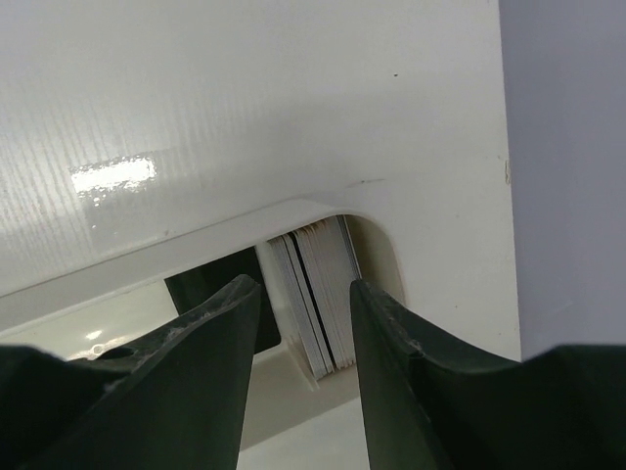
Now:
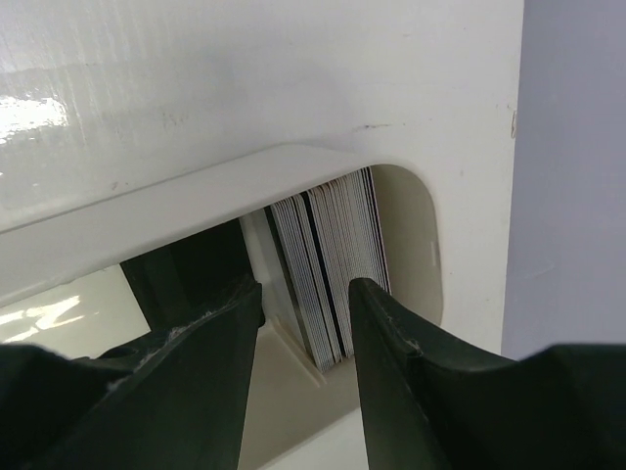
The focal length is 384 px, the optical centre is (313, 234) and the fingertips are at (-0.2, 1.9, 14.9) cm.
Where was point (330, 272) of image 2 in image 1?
[318, 297]
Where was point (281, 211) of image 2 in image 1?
[275, 248]
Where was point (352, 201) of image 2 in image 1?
[332, 241]
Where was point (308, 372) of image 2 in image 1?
[306, 379]
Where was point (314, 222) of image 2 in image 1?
[301, 257]
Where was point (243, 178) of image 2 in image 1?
[251, 224]
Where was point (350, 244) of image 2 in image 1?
[333, 275]
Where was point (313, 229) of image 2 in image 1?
[301, 262]
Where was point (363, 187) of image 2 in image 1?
[340, 231]
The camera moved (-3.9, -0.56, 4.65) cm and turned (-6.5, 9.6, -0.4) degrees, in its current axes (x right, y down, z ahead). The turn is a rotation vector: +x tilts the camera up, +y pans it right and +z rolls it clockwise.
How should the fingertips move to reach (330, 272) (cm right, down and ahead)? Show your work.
In image 1: (318, 297)
Lens distortion: small
Without the rotation = (318, 297) rotated by (6.5, -9.6, 0.4) degrees = (253, 253)
Shift in x = 253 - 330 = -77 px
Pixels from centre = 253 - 313 = -60 px
Depth = (focal length * move right - pixels from centre * move ahead) / shift = (384 * (-3.9) - (-60) * 4.65) / (-77) = (-1497.6 - (-279)) / (-77) = -1218.6 / (-77) = 15.8 cm
Right of the camera = (x - centre x) * depth / focal length = (330 - 313) * 15.8 / 384 = 0.7 cm
Down from the camera = (y - centre y) * depth / focal length = (272 - 234) * 15.8 / 384 = 1.6 cm
Offset = (right, down, depth) - fingertips = (0.7, 1.6, 15.8) - (-0.2, 1.9, 14.9) = (0.9, -0.3, 0.9) cm
Is that point where the fingertips would close? maybe
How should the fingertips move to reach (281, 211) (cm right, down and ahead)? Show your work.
In image 1: (275, 248)
Lens distortion: small
Without the rotation = (275, 248) rotated by (6.5, -9.6, 0.4) degrees = (208, 204)
Shift in x = 208 - 281 = -73 px
Pixels from centre = 208 - 313 = -105 px
Depth = (focal length * move right - pixels from centre * move ahead) / shift = (384 * (-3.9) - (-105) * 4.65) / (-73) = (-1497.6 - (-488.25)) / (-73) = -1009.35 / (-73) = 13.8 cm
Right of the camera = (x - centre x) * depth / focal length = (281 - 313) * 13.8 / 384 = -1.2 cm
Down from the camera = (y - centre y) * depth / focal length = (211 - 234) * 13.8 / 384 = -0.8 cm
Offset = (right, down, depth) - fingertips = (-1.2, -0.8, 13.8) - (-0.2, 1.9, 14.9) = (-1.0, -2.7, -1.1) cm
Is that point where the fingertips would close? no
